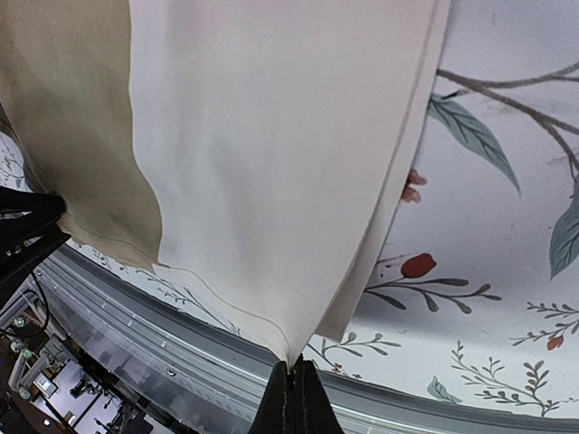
Operator: Depth to pixel (x=305, y=282), please.
Robot: 3.6 inches.
Operator: What's the camera depth reading for pixel (x=129, y=74)?
Robot: 2.9 inches.
Operator: Give me the direct distance from pixel (x=70, y=144) to pixel (x=305, y=282).
Robot: 4.4 inches.
Operator: How far away from the viewer does pixel (x=405, y=125) sit?
Robot: 2.3 inches.
Operator: Find the distance between pixel (x=70, y=144) and the camera.
Robot: 4.2 inches.
